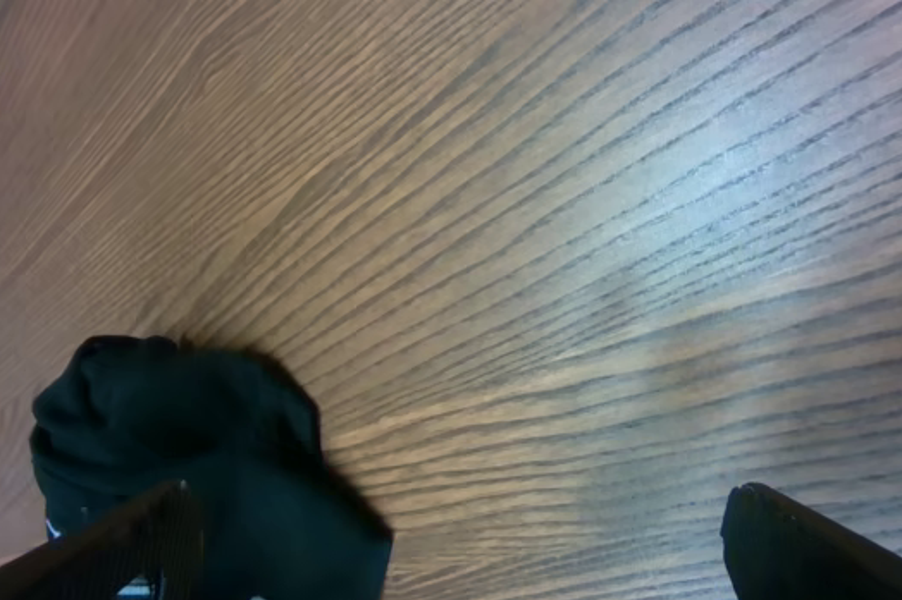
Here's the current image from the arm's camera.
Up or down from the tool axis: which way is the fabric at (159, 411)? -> Down.
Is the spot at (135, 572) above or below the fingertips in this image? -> Below.
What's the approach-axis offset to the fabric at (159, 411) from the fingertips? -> Roughly 16cm.
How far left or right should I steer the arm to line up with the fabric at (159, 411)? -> Left 15cm.
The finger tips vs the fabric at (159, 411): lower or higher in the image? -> Lower.
